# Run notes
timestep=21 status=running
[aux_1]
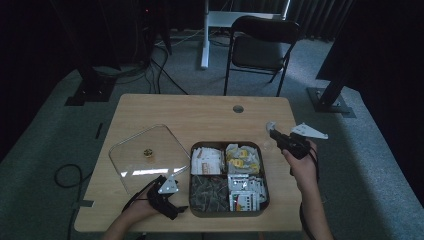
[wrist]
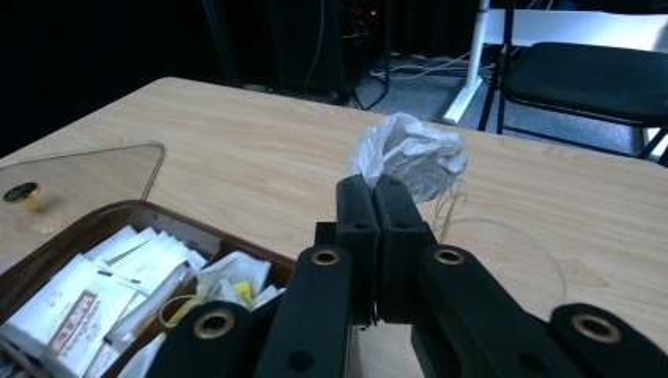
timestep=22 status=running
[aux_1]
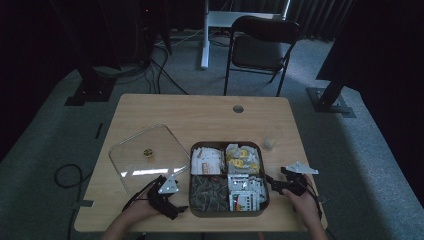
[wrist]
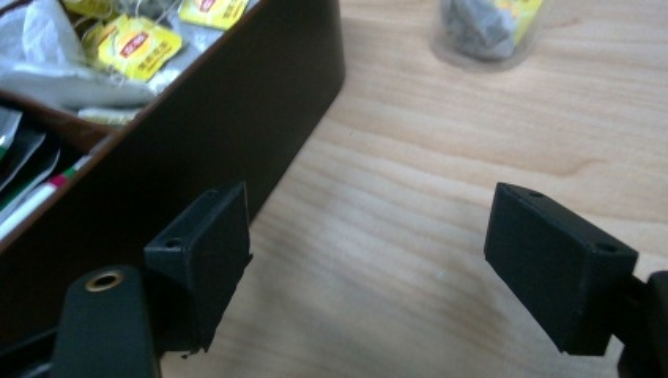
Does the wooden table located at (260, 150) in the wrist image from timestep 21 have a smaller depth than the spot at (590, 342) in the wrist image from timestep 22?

no

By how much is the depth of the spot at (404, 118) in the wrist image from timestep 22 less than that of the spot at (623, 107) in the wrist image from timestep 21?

619 mm

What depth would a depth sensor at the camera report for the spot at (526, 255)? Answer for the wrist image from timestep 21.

289 mm

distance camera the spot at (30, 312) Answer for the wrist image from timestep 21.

257 mm

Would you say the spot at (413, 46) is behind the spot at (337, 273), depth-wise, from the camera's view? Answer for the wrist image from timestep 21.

yes

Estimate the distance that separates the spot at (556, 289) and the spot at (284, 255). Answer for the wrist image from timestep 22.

82 mm

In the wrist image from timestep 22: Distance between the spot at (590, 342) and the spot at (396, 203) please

73 mm

